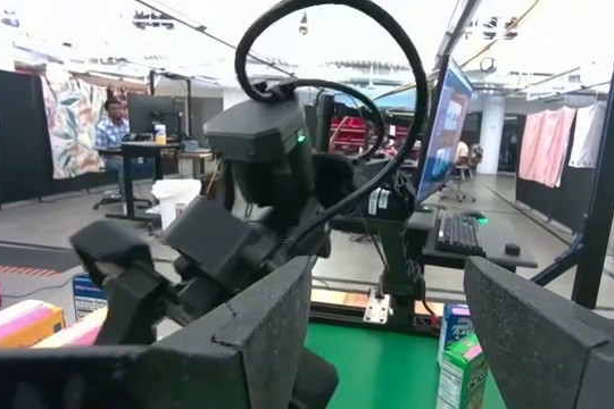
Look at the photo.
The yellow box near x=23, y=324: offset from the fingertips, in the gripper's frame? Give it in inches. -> It's 10.7 inches to the left, 5.0 inches down and 5.5 inches forward in the gripper's frame.
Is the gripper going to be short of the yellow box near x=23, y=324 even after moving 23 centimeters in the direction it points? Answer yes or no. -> No
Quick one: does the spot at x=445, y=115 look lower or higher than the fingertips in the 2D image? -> The spot at x=445, y=115 is higher in the 2D image.
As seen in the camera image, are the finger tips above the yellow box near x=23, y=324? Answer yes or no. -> Yes.
